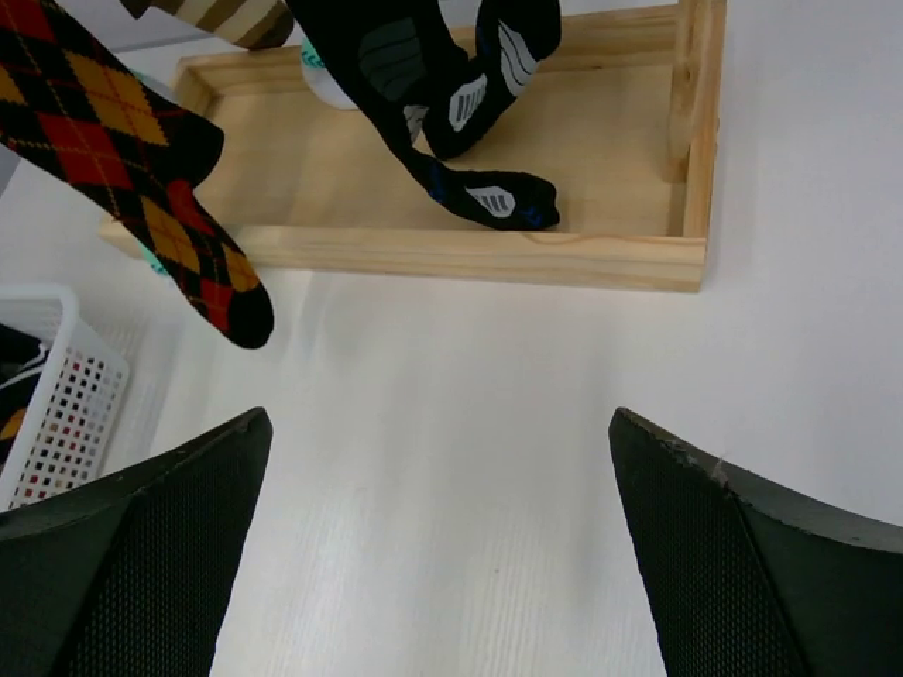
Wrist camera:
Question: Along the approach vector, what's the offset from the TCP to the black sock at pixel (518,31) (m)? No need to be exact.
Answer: 0.30 m

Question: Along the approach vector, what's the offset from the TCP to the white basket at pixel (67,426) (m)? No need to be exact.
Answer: 0.16 m

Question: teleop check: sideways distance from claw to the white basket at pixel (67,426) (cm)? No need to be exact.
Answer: Left: 31 cm

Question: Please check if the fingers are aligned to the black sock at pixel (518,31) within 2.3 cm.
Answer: No

